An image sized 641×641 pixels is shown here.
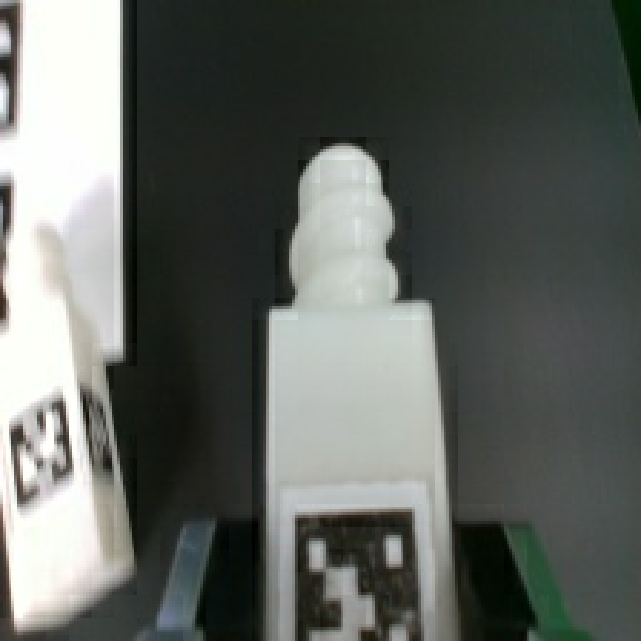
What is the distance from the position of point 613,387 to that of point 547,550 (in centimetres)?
5.3

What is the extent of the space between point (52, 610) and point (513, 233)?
0.208m

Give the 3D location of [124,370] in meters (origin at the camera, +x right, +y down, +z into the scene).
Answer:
(-0.088, 0.014, 0.199)

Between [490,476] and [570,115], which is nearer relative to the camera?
[490,476]

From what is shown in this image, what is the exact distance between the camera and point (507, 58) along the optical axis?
0.764 feet

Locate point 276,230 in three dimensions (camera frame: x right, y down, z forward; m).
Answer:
(-0.023, -0.023, 0.213)

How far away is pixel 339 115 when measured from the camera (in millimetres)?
225

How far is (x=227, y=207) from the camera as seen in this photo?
8.44 inches

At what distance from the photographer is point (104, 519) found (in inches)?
6.53

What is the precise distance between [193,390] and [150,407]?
0.019m

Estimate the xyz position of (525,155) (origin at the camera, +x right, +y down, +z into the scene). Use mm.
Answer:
(98, -44, 223)

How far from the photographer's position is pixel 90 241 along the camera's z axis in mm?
208

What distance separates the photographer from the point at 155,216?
213 mm

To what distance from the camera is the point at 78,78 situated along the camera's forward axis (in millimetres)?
223

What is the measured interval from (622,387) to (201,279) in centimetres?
19.1

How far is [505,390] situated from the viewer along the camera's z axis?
201 mm

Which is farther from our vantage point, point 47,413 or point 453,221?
point 453,221

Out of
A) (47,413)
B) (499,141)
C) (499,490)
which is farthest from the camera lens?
(499,141)

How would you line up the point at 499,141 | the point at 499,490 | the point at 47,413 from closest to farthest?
the point at 47,413 → the point at 499,490 → the point at 499,141

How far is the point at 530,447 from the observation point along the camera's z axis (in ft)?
0.645

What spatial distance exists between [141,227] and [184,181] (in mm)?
23

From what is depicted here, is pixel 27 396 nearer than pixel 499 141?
Yes

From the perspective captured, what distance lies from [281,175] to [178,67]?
0.062 metres
